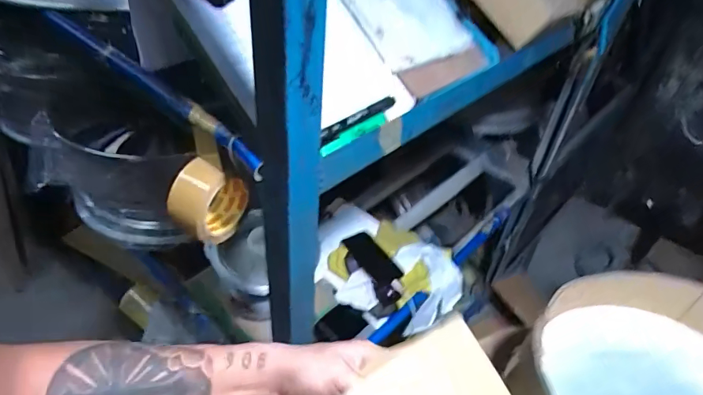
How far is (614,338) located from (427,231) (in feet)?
3.712

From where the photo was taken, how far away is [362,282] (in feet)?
3.476

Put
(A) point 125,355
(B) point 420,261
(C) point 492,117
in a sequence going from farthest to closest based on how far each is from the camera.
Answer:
(C) point 492,117 → (B) point 420,261 → (A) point 125,355

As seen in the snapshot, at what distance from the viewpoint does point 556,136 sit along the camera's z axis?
138.3cm

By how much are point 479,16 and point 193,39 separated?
1.785 ft

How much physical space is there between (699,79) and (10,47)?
269.4 centimetres

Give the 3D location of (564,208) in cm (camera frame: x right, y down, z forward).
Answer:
(123.8, 6.7, 268.2)

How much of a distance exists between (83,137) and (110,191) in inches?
5.28

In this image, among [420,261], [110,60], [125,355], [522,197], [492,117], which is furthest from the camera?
[492,117]

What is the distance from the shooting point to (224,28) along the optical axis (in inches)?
20.68

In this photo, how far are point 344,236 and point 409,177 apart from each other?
416 millimetres

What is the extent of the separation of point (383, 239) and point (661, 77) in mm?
1779

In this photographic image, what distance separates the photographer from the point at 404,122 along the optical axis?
1.924 ft

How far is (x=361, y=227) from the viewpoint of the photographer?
3.816 ft

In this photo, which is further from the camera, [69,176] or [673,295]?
[69,176]

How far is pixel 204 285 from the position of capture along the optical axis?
1080mm

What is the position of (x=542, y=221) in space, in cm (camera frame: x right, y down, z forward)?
(91.6, 11.6, 221.4)

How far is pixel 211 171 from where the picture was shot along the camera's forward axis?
0.554 meters

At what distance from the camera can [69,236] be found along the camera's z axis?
5.874 ft

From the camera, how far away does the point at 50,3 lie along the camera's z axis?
0.785 meters

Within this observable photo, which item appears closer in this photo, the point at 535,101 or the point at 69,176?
the point at 69,176

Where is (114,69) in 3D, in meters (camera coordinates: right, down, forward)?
(-0.346, -0.188, 0.675)
